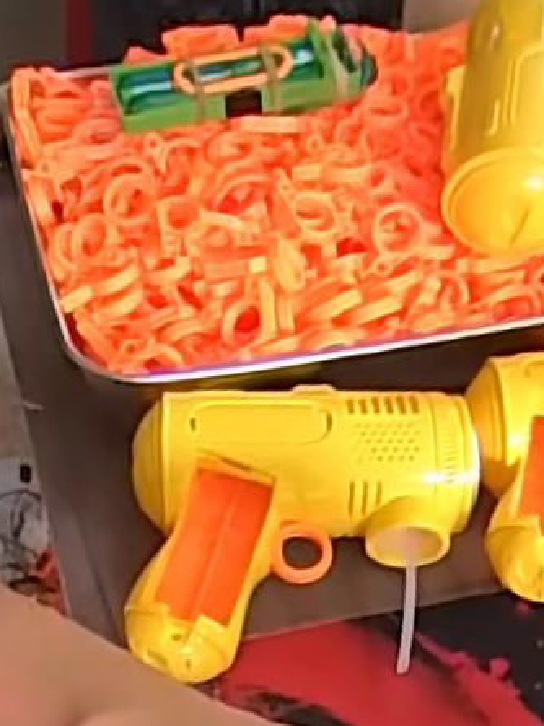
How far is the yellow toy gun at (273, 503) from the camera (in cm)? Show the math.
Edge pixels: (132, 485), (480, 485)
Real size ≈ 13.5 cm
Size in pixels = 480 - 132 = 348 px
Focal length ≈ 1150 px
Depth = focal length · real size / size in pixels = 1150 · 13.5 / 348 = 44.6 cm
